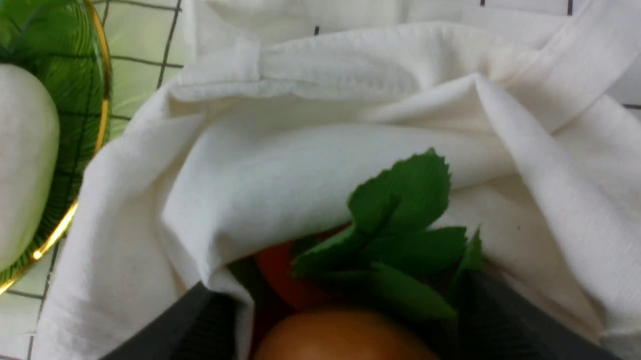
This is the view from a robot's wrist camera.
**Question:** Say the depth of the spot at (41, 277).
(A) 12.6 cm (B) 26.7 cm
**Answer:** (B) 26.7 cm

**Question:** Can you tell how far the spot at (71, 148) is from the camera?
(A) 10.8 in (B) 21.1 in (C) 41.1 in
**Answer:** (A) 10.8 in

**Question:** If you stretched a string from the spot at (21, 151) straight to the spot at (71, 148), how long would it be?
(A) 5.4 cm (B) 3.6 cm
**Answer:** (B) 3.6 cm

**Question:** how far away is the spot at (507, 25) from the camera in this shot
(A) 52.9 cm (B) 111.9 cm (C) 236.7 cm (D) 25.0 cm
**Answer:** (D) 25.0 cm

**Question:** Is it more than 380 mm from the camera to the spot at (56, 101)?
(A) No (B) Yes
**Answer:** (A) No

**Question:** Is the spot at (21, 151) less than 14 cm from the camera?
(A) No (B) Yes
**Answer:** (A) No

